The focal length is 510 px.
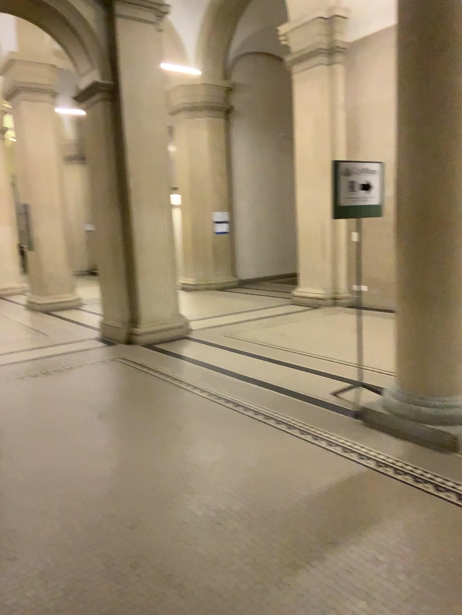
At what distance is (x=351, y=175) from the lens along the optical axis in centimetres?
363

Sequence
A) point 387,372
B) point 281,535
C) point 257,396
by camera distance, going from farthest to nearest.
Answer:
point 387,372 → point 257,396 → point 281,535

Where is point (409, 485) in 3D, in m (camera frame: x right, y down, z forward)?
(0.95, 0.98, 2.71)

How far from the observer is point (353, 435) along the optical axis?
11.1ft

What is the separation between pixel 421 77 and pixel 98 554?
313cm

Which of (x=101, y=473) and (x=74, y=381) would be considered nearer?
(x=101, y=473)

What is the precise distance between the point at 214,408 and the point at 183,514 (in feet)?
5.02

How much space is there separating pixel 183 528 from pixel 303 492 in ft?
2.18

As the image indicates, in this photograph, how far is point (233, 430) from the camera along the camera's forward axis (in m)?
3.58

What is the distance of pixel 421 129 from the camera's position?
10.3 feet

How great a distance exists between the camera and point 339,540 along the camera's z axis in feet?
7.42

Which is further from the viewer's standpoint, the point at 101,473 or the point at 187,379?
the point at 187,379

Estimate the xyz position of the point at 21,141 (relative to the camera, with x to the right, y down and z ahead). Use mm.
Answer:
(-1734, -1326, 4266)

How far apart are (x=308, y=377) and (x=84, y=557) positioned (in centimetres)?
283

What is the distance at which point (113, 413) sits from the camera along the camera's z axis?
403 centimetres

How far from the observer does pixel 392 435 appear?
3348 mm

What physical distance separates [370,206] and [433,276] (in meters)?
0.81

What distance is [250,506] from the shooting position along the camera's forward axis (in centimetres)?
256

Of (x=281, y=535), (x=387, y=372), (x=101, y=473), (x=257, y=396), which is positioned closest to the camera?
(x=281, y=535)

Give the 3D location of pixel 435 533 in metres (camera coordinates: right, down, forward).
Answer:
(0.92, 1.04, 2.29)

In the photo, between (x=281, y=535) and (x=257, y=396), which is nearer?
(x=281, y=535)

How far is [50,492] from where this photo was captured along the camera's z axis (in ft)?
9.26

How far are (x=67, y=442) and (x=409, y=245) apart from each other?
267 centimetres
